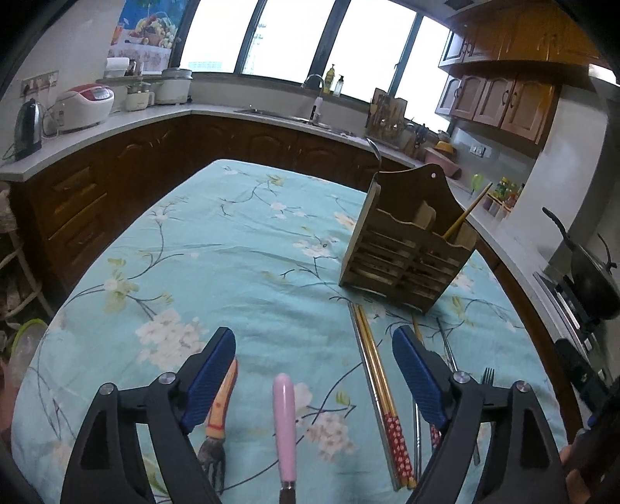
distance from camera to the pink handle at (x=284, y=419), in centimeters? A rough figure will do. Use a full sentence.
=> The distance from the camera to the pink handle at (x=284, y=419) is 16 cm.
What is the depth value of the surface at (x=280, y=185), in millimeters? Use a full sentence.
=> The surface at (x=280, y=185) has a depth from the camera of 517 mm.
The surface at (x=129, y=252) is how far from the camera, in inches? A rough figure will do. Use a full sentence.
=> The range from the camera to the surface at (x=129, y=252) is 10 in.
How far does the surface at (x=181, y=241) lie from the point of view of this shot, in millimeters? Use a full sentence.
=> The estimated depth of the surface at (x=181, y=241) from the camera is 292 mm.
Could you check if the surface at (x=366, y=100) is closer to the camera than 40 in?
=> no
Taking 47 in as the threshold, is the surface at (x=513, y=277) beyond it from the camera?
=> no
